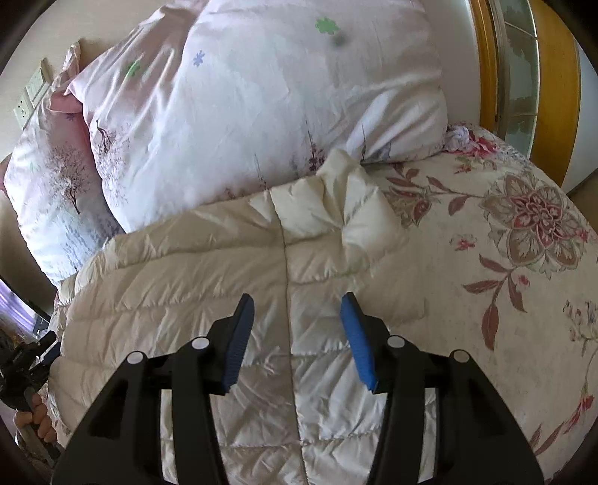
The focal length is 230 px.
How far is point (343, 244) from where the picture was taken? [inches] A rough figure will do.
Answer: 6
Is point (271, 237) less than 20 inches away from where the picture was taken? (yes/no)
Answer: yes
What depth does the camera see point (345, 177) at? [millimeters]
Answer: 160
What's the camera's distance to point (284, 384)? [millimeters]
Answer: 110
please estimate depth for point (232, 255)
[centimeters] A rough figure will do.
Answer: 16
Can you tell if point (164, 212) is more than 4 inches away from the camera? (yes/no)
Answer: yes
